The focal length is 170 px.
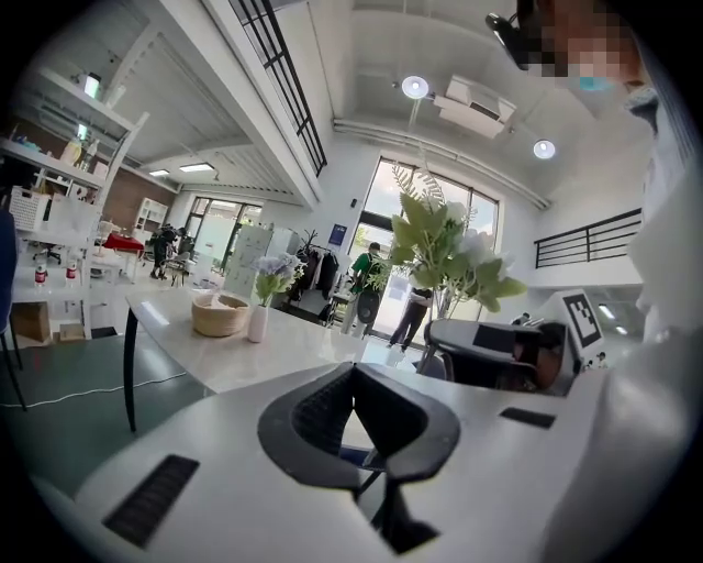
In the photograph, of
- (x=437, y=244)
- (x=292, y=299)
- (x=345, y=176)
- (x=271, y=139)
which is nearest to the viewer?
(x=437, y=244)

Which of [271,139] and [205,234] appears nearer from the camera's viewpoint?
[271,139]

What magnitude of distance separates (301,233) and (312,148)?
188.8 centimetres

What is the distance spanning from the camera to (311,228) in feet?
11.969

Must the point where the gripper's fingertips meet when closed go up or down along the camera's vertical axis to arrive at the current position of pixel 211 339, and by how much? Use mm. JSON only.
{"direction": "down", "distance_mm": 119}

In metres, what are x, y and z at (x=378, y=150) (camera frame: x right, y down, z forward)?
(0.727, -3.471, 3.657)

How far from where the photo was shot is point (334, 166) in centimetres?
369.2

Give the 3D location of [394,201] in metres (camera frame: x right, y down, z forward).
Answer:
(1.095, -1.997, 3.812)

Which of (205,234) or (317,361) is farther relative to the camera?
(205,234)

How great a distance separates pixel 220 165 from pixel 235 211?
1.637 meters

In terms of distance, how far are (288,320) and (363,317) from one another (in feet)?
5.958

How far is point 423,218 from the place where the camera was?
177mm

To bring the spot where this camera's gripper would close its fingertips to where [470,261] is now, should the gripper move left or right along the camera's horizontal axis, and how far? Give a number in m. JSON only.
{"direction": "right", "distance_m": 0.131}

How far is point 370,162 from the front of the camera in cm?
366.0

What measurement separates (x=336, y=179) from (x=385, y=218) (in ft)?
4.988

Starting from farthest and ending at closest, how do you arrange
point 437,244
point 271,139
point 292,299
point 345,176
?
point 345,176, point 292,299, point 271,139, point 437,244

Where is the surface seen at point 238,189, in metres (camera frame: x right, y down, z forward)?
(-3.194, -2.648, 3.862)

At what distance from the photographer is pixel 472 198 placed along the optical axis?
12.222 feet

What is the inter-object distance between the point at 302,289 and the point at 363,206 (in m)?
2.349

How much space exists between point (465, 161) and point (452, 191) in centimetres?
88.8

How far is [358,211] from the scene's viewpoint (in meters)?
3.620

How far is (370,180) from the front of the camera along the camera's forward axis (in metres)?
3.642

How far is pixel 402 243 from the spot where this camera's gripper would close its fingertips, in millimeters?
148

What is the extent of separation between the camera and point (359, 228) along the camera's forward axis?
3823 mm

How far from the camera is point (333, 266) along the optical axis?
10.693 ft

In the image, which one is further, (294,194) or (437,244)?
(294,194)

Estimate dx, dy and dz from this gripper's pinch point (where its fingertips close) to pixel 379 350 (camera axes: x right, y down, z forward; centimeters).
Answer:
(14.4, 30.7, 72.4)
